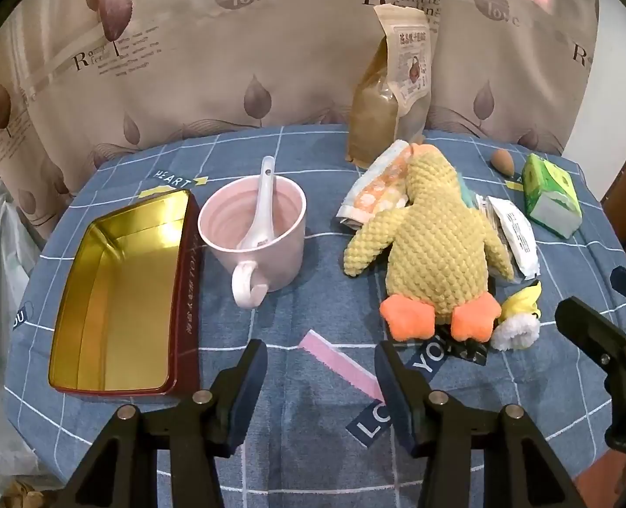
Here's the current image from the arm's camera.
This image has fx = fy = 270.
If you measured straight from the spot at pixel x=103, y=352 to the spot at pixel x=402, y=186 with a ruler, what would you get? Answer in a sentence.
A straight line from the spot at pixel x=103, y=352 to the spot at pixel x=402, y=186 would be 38.4 centimeters long.
Let me check the distance from the spot at pixel x=380, y=219 to the spot at pixel x=117, y=275. Answer in a sentence.
A straight line from the spot at pixel x=380, y=219 to the spot at pixel x=117, y=275 would be 32.4 centimeters long.
How much distance separates the camera from the spot at pixel x=380, y=219? Answer in a sentence.
From the lens, the spot at pixel x=380, y=219 is about 24.0 centimeters away.
Find out if the spot at pixel x=103, y=352 is farther than 9 centimeters from the camera
(yes/no)
yes
Depth check: is the spot at pixel x=402, y=186 in front of the spot at pixel x=506, y=334 from the camera's point of view? (yes/no)
no
Can you tell how far the spot at pixel x=117, y=275 is from the camera? Answer in a sentence.
The range from the camera to the spot at pixel x=117, y=275 is 28.1 centimeters.
Please compute the straight-line distance between the spot at pixel x=356, y=145 and the spot at pixel x=506, y=334. Answer in a sentence.
The real-world distance between the spot at pixel x=356, y=145 and the spot at pixel x=506, y=334 is approximately 30.2 centimeters.
